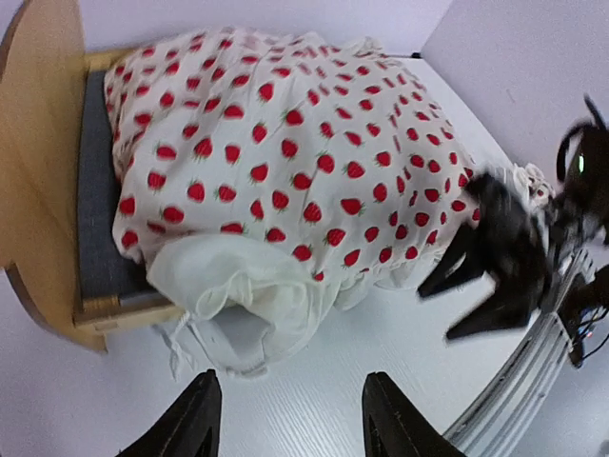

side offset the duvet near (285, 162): Left by 8 mm
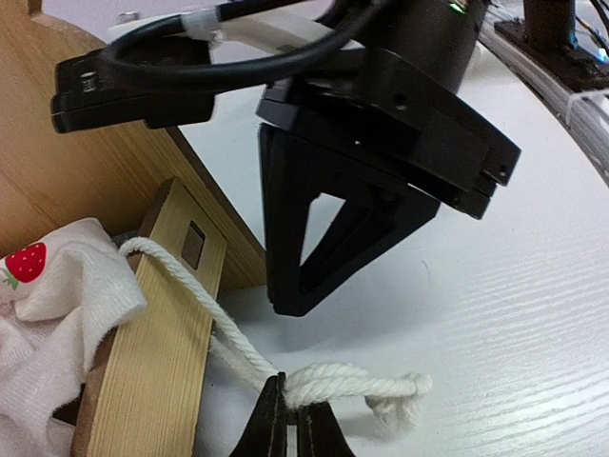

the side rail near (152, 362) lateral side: Left
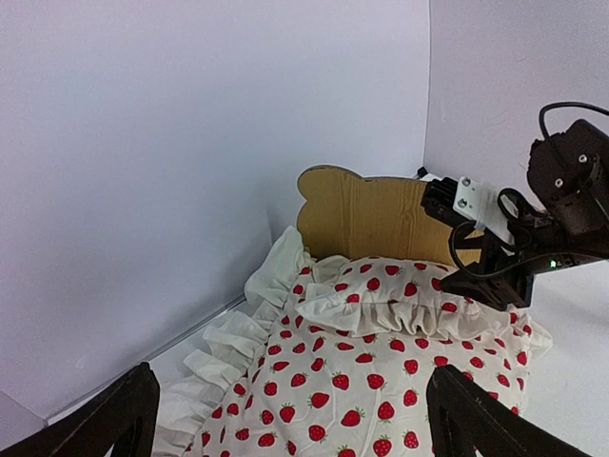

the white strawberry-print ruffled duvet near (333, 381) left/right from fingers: Right by 38 mm
